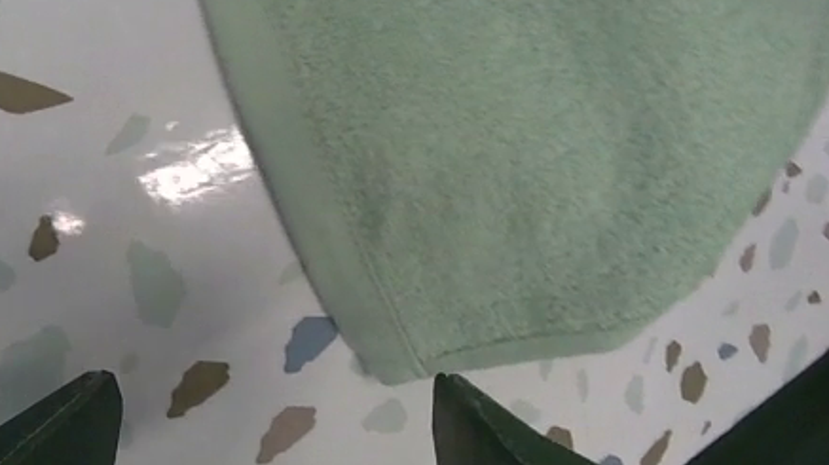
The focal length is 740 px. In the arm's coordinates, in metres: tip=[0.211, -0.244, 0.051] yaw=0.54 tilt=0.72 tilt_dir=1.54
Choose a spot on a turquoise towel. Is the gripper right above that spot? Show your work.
Turquoise towel: pixel (532, 40)
Spot straight below the gripper: (206, 326)
Gap right in the image ~ 0.072 m
Gap up in the image ~ 0.070 m
Image right, in the arm's axes = (cos(yaw), sin(yaw)) = (cos(0.54), sin(0.54)) = (0.858, 0.514)
Image up, in the arm's axes = (-sin(yaw), cos(yaw)) = (-0.514, 0.858)
Move = gap right * image right + gap up * image up = 0.072 * (0.858, 0.514) + 0.070 * (-0.514, 0.858) = (0.026, 0.097) m
Target = tip + move = (0.211, -0.244) + (0.026, 0.097) = (0.237, -0.147) m
Distance to move = sqrt(0.026**2 + 0.097**2) = 0.100 m
Lined up (within 0.02 m)? 0.100 >= 0.02, so no
